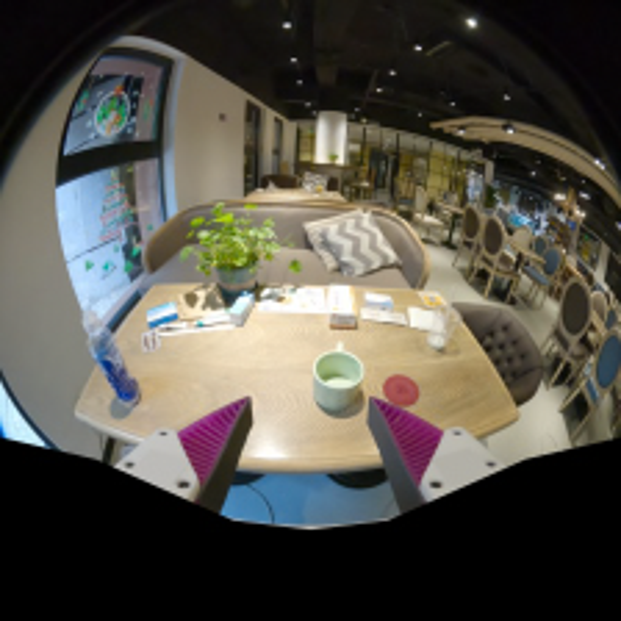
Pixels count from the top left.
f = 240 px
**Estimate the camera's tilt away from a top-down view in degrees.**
53

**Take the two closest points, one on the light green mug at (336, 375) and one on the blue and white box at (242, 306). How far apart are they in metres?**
0.27

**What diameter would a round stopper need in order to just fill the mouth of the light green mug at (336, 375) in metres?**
0.09

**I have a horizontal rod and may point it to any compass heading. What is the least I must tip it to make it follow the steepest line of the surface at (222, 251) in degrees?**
69

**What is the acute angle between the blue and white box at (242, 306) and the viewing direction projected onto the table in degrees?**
13

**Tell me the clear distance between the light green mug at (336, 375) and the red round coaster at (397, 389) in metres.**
0.07

